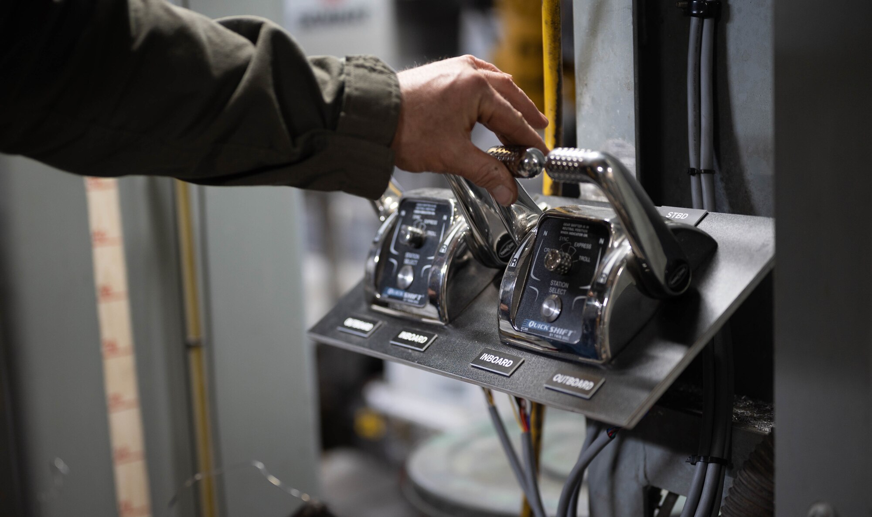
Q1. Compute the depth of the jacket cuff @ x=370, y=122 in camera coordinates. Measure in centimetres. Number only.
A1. 92.9

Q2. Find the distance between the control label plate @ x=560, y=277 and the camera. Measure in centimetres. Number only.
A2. 94.1

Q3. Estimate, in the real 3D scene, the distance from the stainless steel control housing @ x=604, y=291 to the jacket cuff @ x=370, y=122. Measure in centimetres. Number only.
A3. 24.7

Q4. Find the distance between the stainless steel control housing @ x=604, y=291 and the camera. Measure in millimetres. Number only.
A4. 896

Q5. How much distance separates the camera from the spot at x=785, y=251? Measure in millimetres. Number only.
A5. 831

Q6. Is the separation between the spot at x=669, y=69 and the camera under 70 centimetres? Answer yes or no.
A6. No.

